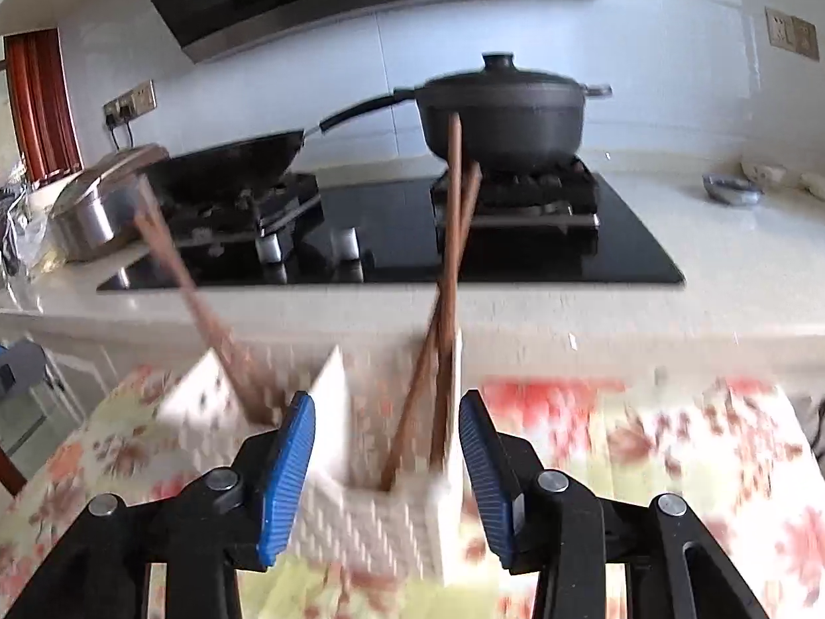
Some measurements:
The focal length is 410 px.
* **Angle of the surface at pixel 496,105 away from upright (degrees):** 10
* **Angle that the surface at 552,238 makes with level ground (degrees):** 2
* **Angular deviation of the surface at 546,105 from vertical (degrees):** 13
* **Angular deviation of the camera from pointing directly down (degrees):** 60
